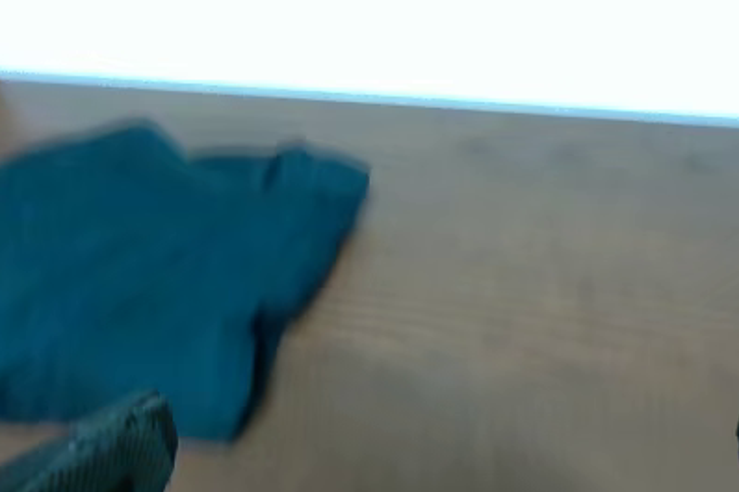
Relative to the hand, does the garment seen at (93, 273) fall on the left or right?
left

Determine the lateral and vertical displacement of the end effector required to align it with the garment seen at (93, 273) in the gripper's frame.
left by 189 mm; down by 95 mm

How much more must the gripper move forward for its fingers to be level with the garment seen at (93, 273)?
191 mm

